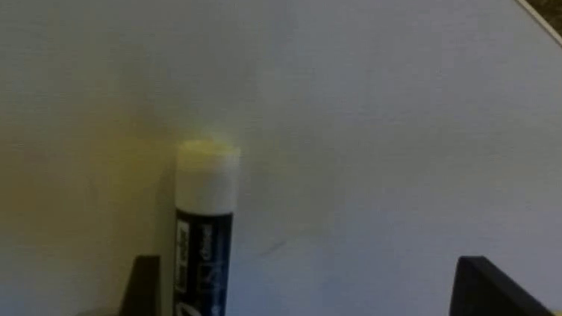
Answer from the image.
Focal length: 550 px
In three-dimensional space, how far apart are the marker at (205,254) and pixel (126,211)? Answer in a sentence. The straight-line distance between the marker at (205,254) and pixel (126,211) is 2.8 cm.
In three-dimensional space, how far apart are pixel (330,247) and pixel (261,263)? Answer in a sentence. The straight-line distance between pixel (330,247) and pixel (261,263) is 2.3 cm.
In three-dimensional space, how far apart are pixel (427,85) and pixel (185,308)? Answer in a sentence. The straight-line distance between pixel (427,85) and pixel (185,308) is 10.1 cm.
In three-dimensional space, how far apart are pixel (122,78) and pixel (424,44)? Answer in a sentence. The straight-line distance between pixel (122,78) and pixel (424,44) is 9.1 cm.
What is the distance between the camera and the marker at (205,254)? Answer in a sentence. The marker at (205,254) has a depth from the camera of 16.1 cm.
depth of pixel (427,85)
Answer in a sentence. The depth of pixel (427,85) is 17.8 cm.
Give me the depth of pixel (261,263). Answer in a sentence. The distance from the camera to pixel (261,263) is 17.6 cm.
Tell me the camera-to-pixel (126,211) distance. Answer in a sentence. From where the picture was taken, pixel (126,211) is about 16.2 cm away.
